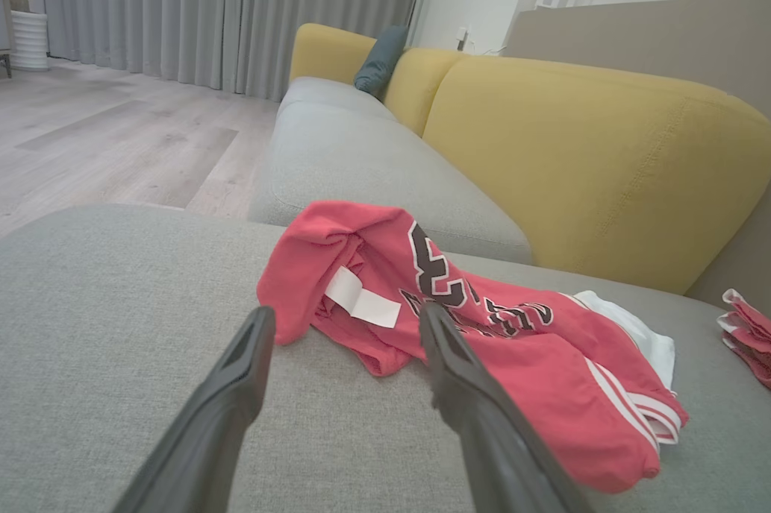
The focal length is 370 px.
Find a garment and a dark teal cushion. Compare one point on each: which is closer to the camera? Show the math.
Garment: at (569, 366), depth ≈ 24.0 cm
Dark teal cushion: at (372, 77), depth ≈ 222.6 cm
Compare the depths: 24.0 < 222.6
Closer: garment
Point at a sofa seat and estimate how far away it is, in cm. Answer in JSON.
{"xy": [41, 360], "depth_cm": 22.6}
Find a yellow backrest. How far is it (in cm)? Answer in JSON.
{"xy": [622, 159], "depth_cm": 61.5}
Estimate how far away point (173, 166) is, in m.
1.538
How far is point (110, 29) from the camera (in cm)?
302.9
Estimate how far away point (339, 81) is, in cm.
253.2
